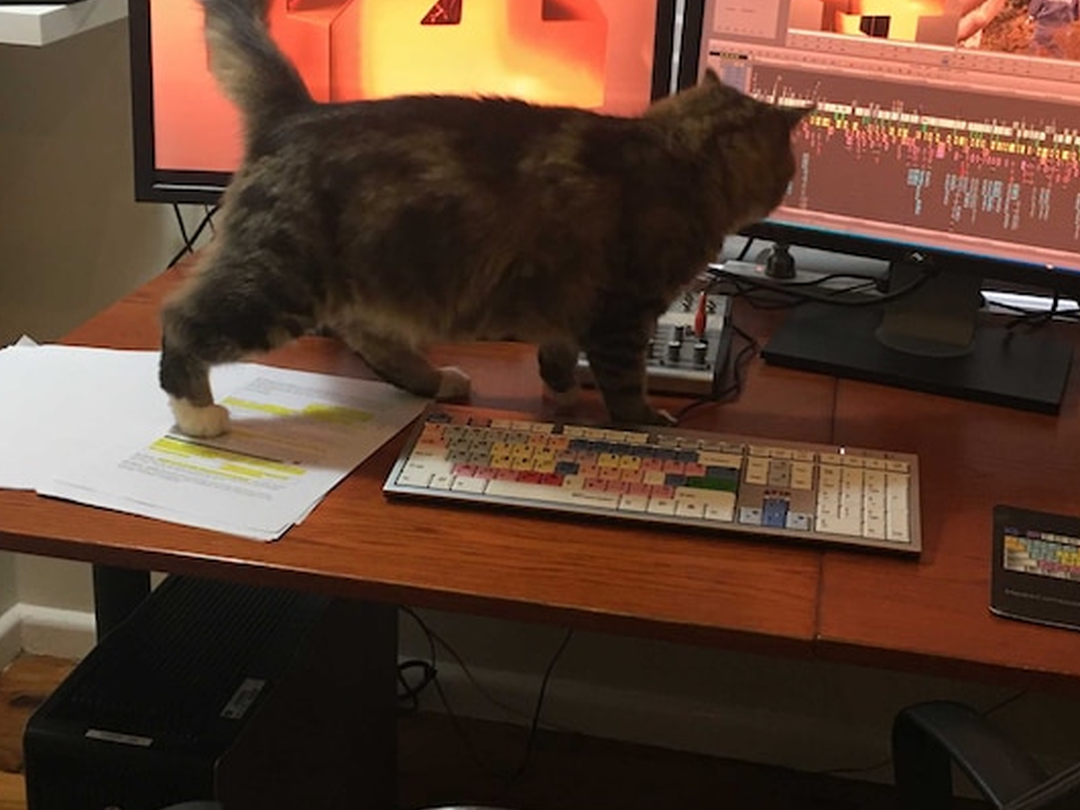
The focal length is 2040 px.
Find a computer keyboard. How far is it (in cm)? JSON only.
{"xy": [664, 479], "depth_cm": 164.1}
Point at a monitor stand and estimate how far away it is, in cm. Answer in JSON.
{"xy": [928, 344], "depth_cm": 192.5}
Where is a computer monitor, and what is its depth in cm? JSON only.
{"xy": [987, 108], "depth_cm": 182.2}
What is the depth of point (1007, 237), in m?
1.853
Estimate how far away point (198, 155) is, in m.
1.913
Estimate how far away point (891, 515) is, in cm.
161.6
